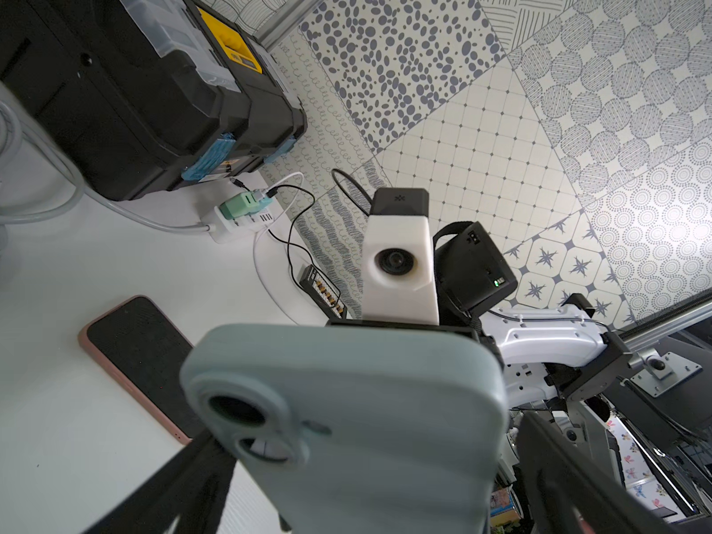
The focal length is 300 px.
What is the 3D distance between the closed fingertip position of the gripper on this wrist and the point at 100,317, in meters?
0.310

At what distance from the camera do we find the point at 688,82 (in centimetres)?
52.4

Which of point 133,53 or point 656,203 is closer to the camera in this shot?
point 133,53

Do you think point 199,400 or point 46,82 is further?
point 46,82

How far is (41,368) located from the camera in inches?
9.94

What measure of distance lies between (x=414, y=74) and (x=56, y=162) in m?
0.611

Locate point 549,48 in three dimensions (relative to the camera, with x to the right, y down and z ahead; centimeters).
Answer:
(39.3, -41.4, 56.7)

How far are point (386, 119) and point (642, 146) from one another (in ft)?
1.779

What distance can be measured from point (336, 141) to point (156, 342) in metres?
0.549

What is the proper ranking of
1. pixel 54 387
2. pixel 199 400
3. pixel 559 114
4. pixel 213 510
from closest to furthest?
pixel 199 400 < pixel 213 510 < pixel 54 387 < pixel 559 114

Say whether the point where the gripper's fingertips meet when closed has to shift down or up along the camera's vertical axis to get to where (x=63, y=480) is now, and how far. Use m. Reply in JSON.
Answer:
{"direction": "down", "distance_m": 0.093}

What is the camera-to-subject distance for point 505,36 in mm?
581

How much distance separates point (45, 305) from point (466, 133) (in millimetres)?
699

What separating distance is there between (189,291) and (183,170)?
14.1cm

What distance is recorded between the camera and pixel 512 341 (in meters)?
0.291

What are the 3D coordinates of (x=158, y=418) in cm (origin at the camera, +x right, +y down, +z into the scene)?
(-18.1, 13.2, 29.6)

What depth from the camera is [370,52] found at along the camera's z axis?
65.1 cm

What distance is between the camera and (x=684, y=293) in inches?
24.65

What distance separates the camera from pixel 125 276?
0.343m

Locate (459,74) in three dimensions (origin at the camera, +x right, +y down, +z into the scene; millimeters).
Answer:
(224, -386, 618)

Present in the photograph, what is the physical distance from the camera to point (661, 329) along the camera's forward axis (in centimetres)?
63.7

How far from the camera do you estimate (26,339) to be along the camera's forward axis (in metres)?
0.254

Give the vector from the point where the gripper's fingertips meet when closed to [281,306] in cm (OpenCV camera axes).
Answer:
(-13.6, 1.7, 44.5)

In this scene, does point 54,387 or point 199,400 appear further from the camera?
point 54,387

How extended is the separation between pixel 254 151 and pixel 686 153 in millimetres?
849

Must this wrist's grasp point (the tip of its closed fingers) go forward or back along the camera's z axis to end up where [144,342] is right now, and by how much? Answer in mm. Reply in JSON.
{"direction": "forward", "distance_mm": 217}

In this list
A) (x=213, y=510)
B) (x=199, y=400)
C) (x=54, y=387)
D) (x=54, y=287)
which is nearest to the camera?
(x=199, y=400)
